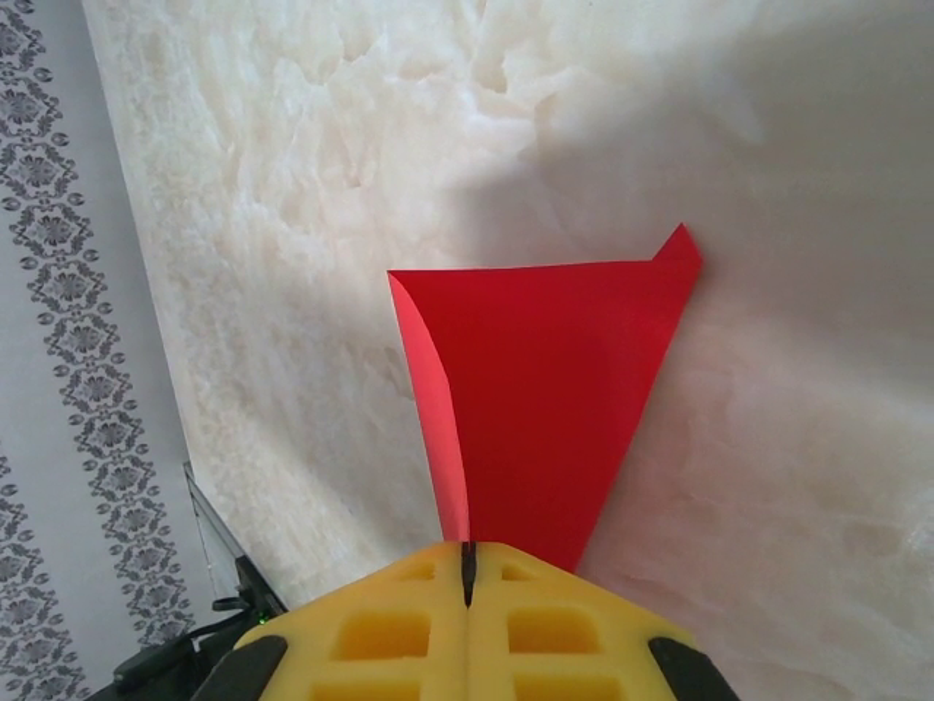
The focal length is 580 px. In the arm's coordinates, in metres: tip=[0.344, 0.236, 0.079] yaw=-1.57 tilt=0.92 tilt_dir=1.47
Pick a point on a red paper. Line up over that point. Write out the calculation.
Red paper: pixel (562, 380)
Spot straight below the gripper: (701, 444)
Gap right in the picture ~ -0.015 m
Gap up in the picture ~ 0.019 m
Picture right, in the arm's axes = (cos(yaw), sin(yaw)) = (cos(-1.57), sin(-1.57)) = (0.001, -1.000)
Picture up, in the arm's axes = (-sin(yaw), cos(yaw)) = (1.000, 0.001)
Move = gap right * picture right + gap up * picture up = -0.015 * (0.001, -1.000) + 0.019 * (1.000, 0.001) = (0.019, 0.015) m
Target = tip + move = (0.344, 0.236) + (0.019, 0.015) = (0.363, 0.251) m
Distance to move = sqrt(0.019**2 + 0.015**2) = 0.024 m
Already lined up (within 0.02 m)? 0.024 >= 0.02, so no
